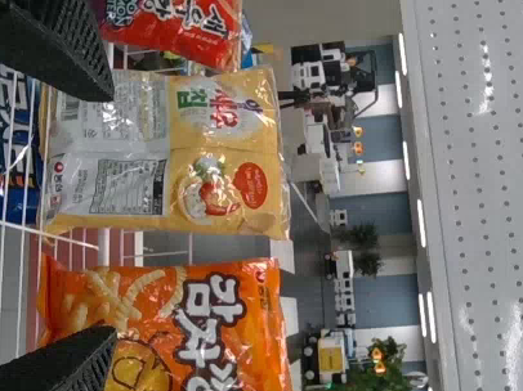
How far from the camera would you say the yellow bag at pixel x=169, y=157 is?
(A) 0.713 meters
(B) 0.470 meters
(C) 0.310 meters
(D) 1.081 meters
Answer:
(B) 0.470 meters
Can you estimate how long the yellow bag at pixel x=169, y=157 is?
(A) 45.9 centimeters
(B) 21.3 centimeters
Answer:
(B) 21.3 centimeters
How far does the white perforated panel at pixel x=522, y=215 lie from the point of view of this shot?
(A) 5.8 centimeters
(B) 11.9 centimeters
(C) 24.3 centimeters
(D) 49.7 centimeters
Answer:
(D) 49.7 centimeters
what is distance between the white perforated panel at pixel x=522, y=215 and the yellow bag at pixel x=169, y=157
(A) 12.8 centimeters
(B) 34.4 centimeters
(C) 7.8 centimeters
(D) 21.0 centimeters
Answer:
(B) 34.4 centimeters
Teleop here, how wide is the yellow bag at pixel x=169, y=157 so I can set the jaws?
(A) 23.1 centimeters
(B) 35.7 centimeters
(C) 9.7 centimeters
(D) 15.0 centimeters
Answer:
(D) 15.0 centimeters
